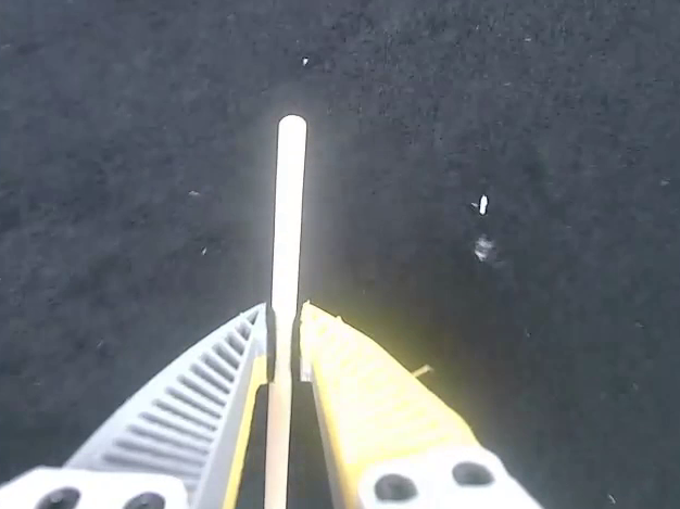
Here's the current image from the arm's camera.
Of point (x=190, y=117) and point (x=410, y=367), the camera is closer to point (x=190, y=117).
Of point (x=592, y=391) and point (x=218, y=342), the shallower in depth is point (x=218, y=342).
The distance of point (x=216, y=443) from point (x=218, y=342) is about 3 cm.
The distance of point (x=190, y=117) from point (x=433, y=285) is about 10 cm.
